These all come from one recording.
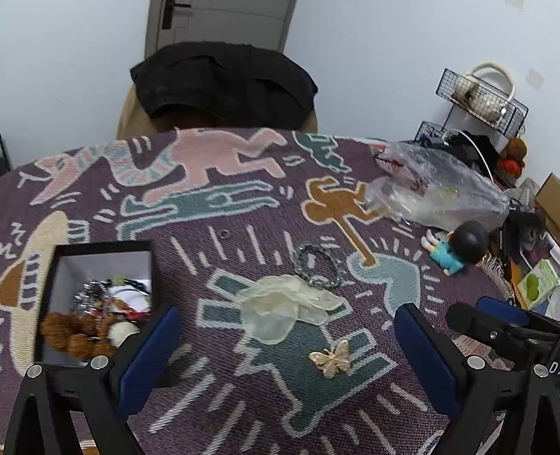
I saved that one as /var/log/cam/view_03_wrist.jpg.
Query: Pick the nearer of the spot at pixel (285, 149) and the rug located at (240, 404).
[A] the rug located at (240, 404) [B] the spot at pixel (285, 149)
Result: A
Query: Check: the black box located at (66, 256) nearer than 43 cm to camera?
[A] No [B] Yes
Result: B
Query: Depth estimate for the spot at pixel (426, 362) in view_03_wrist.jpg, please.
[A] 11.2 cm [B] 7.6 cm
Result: B
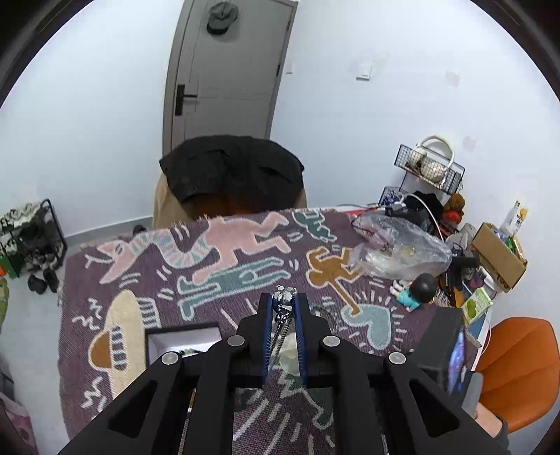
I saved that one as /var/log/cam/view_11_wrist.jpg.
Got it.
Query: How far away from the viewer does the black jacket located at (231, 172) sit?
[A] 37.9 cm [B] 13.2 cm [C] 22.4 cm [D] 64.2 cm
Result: D
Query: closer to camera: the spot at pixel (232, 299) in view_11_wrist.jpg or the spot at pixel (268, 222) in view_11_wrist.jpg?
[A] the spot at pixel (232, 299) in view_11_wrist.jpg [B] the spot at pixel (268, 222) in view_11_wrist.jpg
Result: A
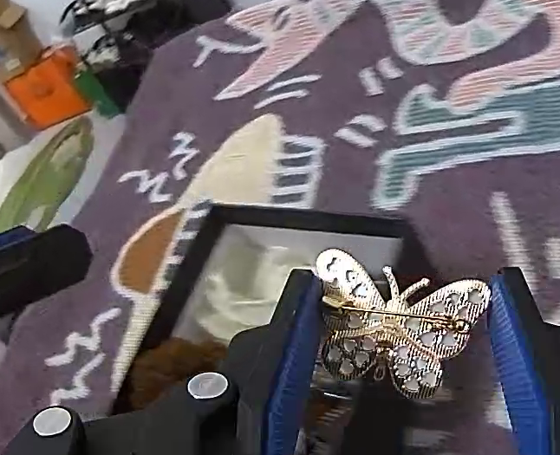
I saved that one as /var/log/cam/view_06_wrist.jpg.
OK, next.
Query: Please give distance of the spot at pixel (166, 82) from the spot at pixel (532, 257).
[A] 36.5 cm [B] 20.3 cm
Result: A
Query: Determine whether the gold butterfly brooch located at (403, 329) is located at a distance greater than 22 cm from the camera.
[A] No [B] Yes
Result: A
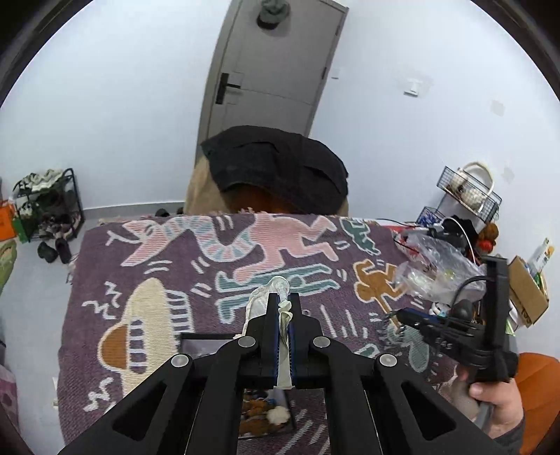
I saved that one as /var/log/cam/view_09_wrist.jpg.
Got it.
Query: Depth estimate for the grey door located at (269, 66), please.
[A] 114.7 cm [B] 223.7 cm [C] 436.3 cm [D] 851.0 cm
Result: A
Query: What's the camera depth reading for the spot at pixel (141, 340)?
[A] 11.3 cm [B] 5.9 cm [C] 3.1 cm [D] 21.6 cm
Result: D
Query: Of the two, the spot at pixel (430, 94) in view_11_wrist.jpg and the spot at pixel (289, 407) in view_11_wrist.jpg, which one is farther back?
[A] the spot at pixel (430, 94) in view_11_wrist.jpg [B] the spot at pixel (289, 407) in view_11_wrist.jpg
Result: A
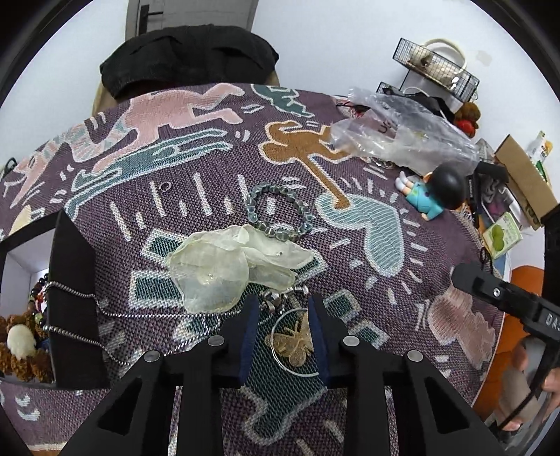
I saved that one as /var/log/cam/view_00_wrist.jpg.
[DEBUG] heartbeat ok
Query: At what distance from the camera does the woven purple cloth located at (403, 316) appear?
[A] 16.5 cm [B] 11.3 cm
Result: A
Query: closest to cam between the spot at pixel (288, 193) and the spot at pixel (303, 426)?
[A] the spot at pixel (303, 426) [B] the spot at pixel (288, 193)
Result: A
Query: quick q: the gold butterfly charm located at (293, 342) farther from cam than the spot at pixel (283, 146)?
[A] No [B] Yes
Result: A
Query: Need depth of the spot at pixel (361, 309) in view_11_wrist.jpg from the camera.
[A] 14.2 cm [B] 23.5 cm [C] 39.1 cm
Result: C
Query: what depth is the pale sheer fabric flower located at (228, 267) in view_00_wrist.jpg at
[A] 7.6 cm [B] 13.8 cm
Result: B
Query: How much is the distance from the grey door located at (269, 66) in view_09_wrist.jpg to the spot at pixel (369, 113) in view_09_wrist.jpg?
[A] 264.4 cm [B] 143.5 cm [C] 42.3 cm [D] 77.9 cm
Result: D
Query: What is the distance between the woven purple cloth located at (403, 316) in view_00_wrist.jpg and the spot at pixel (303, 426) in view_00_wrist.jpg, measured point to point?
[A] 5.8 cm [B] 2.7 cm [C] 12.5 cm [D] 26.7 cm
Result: C
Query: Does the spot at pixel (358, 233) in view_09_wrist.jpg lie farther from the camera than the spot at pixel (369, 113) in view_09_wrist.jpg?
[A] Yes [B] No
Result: B
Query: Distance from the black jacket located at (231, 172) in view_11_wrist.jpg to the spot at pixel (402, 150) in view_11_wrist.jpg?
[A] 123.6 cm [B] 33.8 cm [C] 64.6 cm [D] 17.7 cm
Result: C
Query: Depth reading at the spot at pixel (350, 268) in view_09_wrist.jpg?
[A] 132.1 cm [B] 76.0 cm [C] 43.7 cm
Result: C
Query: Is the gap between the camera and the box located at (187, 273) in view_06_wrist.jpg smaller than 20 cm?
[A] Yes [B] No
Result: B
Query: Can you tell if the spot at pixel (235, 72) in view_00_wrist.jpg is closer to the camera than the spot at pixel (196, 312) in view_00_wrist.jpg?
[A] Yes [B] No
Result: B
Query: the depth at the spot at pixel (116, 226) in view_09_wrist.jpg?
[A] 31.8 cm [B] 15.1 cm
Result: A
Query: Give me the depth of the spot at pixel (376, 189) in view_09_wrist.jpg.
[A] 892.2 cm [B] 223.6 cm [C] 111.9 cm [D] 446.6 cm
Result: C
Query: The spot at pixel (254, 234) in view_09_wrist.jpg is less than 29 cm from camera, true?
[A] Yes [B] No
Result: B
